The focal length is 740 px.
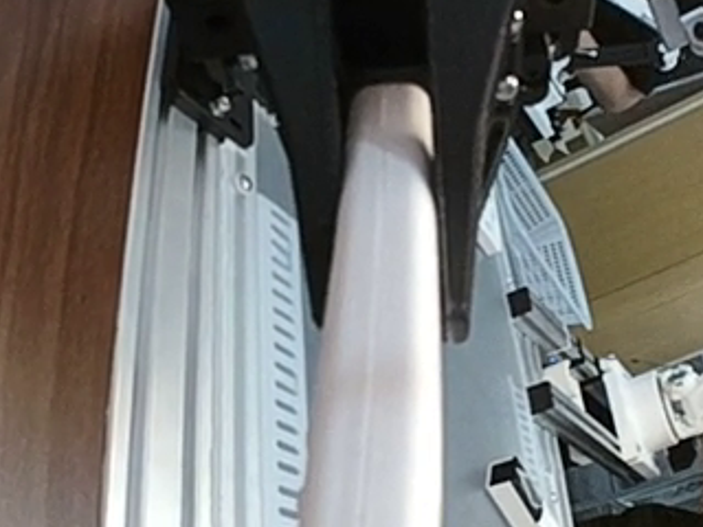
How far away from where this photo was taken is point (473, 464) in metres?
0.547

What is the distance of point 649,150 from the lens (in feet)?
9.288

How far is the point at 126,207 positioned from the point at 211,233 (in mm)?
59

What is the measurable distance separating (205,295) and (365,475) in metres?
0.284

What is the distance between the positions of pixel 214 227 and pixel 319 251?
0.268m

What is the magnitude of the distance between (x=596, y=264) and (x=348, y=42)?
2.764 meters

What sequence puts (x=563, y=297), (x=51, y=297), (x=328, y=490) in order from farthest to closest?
(x=563, y=297), (x=51, y=297), (x=328, y=490)

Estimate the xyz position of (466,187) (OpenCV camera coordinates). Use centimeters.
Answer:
(1.9, -1.3, 12.3)

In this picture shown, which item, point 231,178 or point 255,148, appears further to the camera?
point 255,148

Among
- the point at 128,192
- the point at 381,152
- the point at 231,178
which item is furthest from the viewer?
the point at 231,178

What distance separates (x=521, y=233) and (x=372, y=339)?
36.11 inches

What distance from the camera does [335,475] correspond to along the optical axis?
8.4 cm

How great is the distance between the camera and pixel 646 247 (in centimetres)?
266.8

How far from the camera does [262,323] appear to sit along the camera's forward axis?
38.6 cm

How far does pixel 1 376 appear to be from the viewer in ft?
0.783

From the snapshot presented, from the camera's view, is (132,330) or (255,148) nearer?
(132,330)

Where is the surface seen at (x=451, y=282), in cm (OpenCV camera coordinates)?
(1.6, 0.3, 12.1)

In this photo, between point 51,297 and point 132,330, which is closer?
point 51,297

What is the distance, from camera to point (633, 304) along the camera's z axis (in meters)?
2.601

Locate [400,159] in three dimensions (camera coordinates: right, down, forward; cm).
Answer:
(0.9, -1.8, 12.6)

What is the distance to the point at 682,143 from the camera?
2749 millimetres

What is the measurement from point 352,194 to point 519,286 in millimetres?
754

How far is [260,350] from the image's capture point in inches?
14.74
